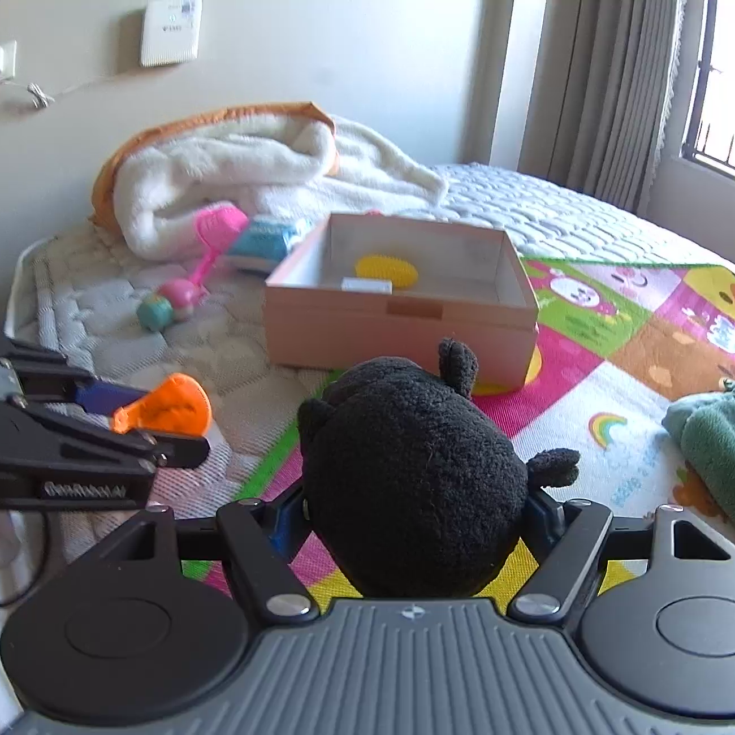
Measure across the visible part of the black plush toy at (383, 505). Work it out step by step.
Real size: about 5.4 cm
Edges: (332, 559), (478, 408)
Size in the image = sqrt((478 - 332)^2 + (559 - 408)^2) = 210 px
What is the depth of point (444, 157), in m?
1.381
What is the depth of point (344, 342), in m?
0.300
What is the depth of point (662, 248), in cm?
82.3
